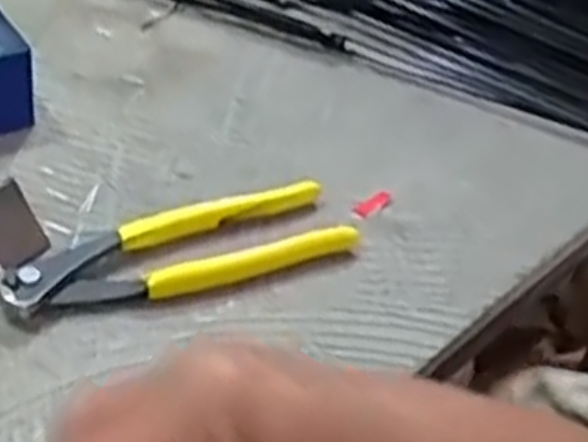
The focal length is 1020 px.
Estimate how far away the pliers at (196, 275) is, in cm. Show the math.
Edge pixels: (1, 304), (349, 226)
Physical size across the line of sight: about 15.9 cm
Apparent size = sqrt((349 - 1)^2 + (304 - 226)^2) = 357 px
Distance = focal length * physical size / apparent size = 1020 * 15.9 / 357 = 45.4 cm
